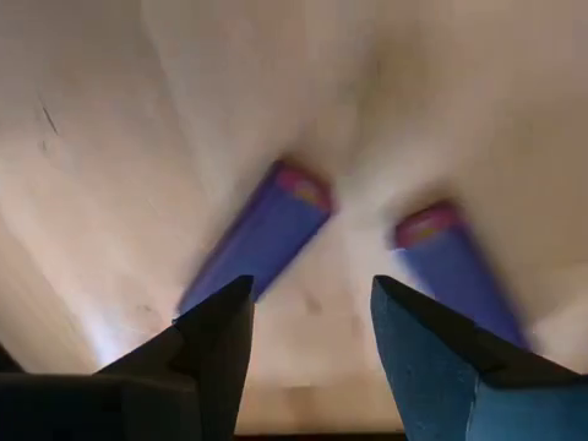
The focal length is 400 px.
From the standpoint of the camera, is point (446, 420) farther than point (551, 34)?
No

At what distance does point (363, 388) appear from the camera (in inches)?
7.68

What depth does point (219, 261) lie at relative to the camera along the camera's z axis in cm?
14.9

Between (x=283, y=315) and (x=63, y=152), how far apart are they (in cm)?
10.4

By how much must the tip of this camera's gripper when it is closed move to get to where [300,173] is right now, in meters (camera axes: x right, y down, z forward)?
(-0.004, -0.035, 0.019)

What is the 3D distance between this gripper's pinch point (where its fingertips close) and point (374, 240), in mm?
43

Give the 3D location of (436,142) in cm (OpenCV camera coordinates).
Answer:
(4.4, -2.4, 12.3)

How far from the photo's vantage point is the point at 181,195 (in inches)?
5.44

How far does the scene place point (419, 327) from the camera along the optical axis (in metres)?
0.08

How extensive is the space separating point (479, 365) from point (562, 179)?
3.63 inches

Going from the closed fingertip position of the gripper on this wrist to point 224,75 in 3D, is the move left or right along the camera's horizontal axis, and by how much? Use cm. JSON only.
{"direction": "left", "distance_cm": 2.7}

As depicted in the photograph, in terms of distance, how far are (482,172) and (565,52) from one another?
37 millimetres

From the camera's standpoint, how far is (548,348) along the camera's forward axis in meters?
0.17

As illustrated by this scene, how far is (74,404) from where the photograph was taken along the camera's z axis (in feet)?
0.11

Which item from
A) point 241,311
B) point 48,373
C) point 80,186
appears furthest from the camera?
point 48,373

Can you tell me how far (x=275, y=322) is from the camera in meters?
0.17

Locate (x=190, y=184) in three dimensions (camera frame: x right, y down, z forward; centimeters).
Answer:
(-3.6, -1.2, 13.6)

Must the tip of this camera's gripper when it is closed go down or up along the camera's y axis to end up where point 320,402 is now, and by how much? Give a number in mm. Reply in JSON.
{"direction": "down", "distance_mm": 74}

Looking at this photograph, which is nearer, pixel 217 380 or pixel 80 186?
pixel 217 380

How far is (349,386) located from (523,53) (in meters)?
0.16

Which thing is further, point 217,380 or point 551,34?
point 551,34

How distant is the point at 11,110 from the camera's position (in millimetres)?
125

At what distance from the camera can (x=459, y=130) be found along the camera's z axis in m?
0.12

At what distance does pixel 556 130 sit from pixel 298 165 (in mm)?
76

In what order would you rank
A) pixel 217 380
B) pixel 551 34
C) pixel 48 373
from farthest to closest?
pixel 48 373, pixel 551 34, pixel 217 380

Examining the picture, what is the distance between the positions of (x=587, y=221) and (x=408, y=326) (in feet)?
0.30

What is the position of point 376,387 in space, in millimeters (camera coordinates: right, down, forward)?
(40, 81, 193)
